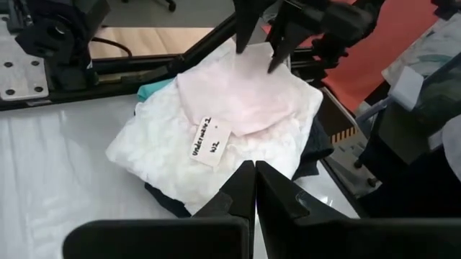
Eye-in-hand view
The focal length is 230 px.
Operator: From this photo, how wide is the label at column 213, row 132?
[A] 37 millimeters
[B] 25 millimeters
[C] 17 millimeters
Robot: [A] 37 millimeters
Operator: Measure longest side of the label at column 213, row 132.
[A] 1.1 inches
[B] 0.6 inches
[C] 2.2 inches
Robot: [C] 2.2 inches
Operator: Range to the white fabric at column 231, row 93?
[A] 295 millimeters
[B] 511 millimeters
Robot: [A] 295 millimeters
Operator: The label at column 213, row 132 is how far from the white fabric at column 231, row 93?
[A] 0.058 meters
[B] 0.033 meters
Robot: [A] 0.058 meters
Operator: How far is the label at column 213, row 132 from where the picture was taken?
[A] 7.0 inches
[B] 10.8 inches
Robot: [B] 10.8 inches
